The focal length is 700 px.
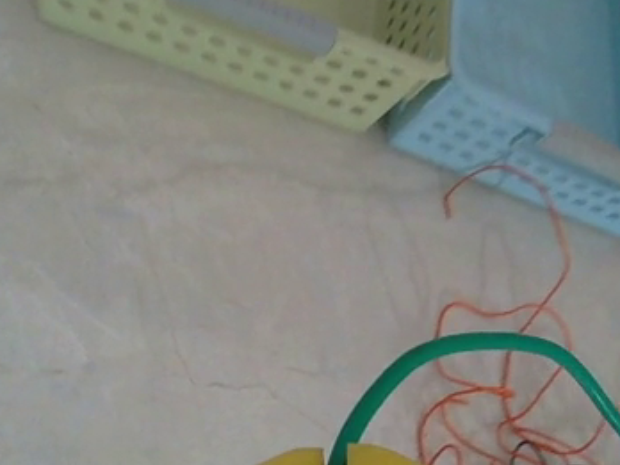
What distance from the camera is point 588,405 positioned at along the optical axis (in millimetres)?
414

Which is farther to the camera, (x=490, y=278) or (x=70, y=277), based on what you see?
(x=490, y=278)

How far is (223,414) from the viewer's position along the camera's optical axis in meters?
0.325

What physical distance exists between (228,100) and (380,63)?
0.301 ft

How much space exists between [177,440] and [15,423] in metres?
0.068

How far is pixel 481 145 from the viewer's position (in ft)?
1.303

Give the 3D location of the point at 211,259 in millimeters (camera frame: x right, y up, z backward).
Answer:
(-49, -13, -351)

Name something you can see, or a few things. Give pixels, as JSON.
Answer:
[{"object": "green cable", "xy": [481, 346]}]

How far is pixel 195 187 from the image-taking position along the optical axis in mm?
362

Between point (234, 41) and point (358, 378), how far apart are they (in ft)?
0.595

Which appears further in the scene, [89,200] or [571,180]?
[571,180]

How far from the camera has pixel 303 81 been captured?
373 millimetres

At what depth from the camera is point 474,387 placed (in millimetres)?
382

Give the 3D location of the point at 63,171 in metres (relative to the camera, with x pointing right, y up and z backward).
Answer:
(-0.118, 0.029, -0.337)

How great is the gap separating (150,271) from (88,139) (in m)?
0.074

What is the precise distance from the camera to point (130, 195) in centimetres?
34.6

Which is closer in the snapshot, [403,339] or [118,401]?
[118,401]

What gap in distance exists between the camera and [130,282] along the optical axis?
330mm
